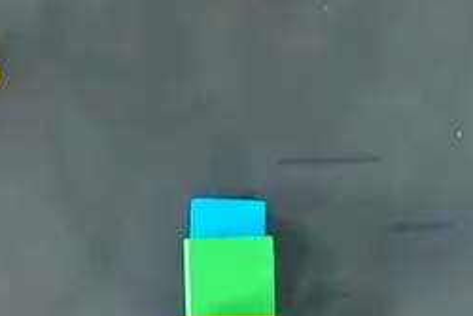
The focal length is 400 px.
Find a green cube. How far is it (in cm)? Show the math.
Pixel: (226, 271)
Opposite edges: (186, 278), (273, 275)
Span in pixels = √((273 − 186)² + (278 − 275)²) = 87 px
True span ≈ 2.9 cm
Depth = focal length × true span / span in pixels = 400 × 2.9 / 87 = 13.3 cm
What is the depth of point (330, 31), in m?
0.201
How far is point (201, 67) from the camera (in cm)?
19.7
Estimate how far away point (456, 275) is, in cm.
19.0
